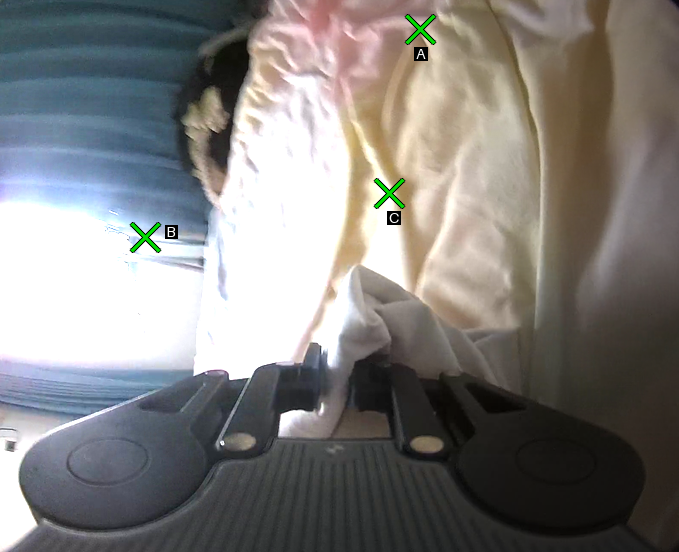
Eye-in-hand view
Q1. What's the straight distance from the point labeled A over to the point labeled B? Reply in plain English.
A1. My estimate is 49.9 in.

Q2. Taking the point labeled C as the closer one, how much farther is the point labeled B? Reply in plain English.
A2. Approximately 36.2 in.

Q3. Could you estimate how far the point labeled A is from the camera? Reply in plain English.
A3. It's roughly 6.9 in from the lens.

